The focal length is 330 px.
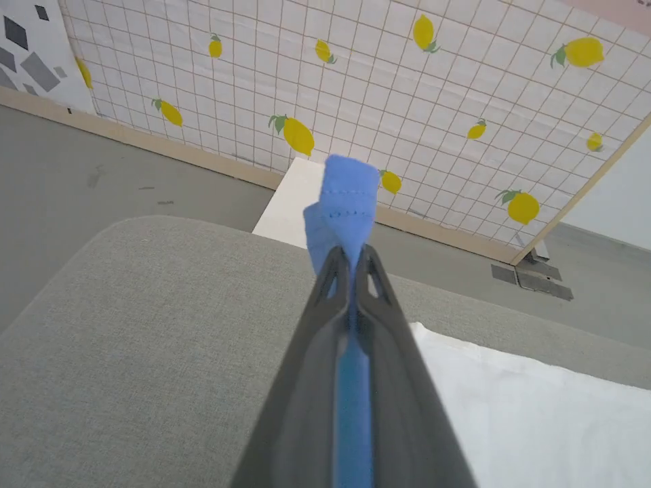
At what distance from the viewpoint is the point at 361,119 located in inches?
29.89

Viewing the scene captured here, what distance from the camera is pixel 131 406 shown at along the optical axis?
0.272 meters

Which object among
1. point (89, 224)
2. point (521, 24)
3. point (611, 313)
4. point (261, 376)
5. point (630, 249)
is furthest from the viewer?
point (630, 249)

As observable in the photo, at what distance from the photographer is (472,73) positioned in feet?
2.067

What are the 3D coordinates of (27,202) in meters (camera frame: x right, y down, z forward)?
(-0.745, -0.102, 0.829)

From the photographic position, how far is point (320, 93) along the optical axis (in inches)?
28.97

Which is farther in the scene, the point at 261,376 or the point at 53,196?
the point at 53,196

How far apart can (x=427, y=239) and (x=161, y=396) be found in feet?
2.769

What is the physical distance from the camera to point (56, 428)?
254mm

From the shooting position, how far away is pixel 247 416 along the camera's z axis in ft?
0.917

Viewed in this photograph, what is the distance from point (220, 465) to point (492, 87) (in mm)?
742

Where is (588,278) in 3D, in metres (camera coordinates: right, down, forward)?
(0.818, 0.109, 0.996)

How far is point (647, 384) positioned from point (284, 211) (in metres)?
0.658

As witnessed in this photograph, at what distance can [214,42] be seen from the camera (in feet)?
2.325

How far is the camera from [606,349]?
409 mm

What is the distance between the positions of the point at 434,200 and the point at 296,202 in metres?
0.371

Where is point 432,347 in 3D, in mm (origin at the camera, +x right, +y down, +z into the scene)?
(109, 106, 341)

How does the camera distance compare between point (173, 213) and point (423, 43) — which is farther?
point (173, 213)

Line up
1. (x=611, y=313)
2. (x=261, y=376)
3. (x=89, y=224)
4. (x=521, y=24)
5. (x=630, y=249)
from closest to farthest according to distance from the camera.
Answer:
(x=261, y=376)
(x=521, y=24)
(x=89, y=224)
(x=611, y=313)
(x=630, y=249)

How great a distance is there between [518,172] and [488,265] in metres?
0.309

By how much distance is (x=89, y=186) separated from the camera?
894 mm

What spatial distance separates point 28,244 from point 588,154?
4.136ft

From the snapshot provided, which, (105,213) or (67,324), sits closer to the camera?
(67,324)
